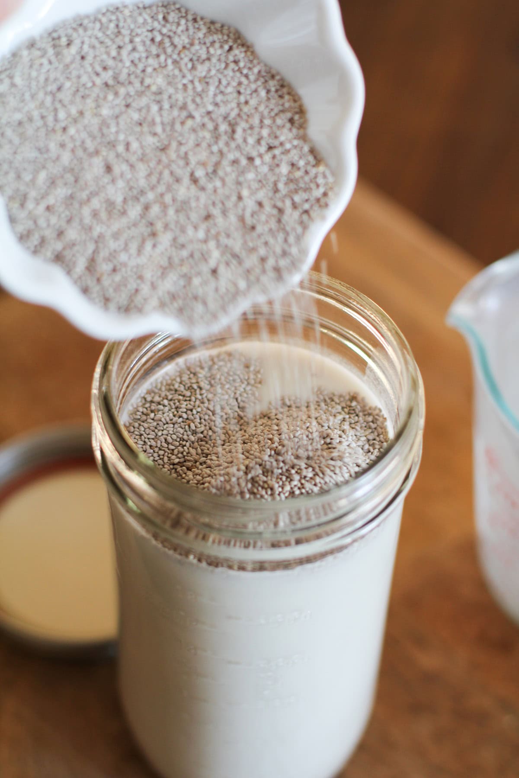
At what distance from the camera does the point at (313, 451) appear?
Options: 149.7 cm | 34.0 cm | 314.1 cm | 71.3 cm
34.0 cm
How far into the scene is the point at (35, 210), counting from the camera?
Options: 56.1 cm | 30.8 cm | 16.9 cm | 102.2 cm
30.8 cm
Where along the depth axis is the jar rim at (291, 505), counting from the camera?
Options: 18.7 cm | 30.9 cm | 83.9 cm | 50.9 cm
30.9 cm
